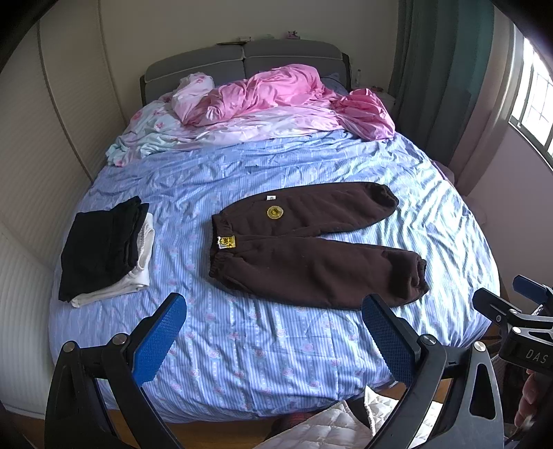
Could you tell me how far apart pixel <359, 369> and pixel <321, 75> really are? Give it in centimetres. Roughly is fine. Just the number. 196
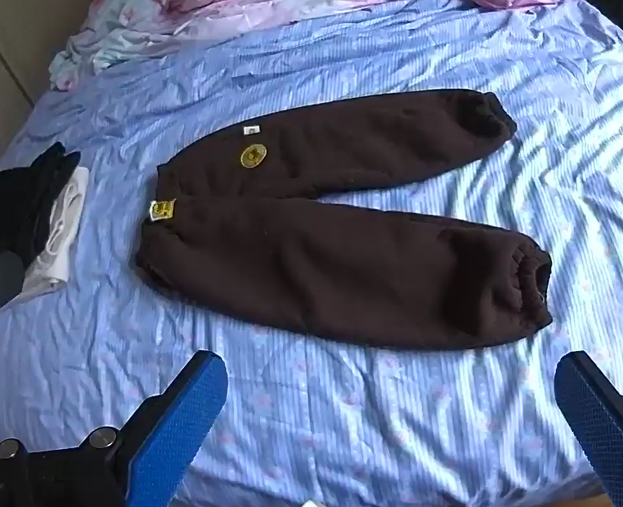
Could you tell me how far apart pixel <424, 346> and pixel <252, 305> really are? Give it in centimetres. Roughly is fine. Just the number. 20
